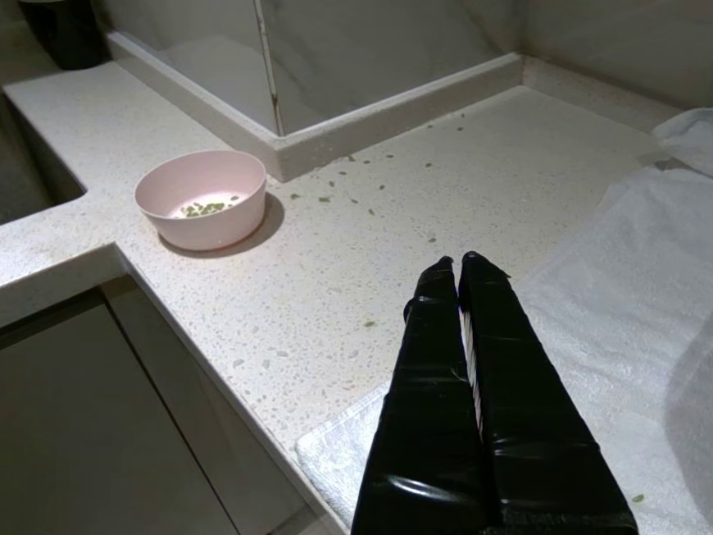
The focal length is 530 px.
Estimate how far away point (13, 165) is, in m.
0.83
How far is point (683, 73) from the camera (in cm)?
62.9
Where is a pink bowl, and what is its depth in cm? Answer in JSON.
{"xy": [220, 173], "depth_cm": 55.6}
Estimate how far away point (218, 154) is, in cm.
54.3
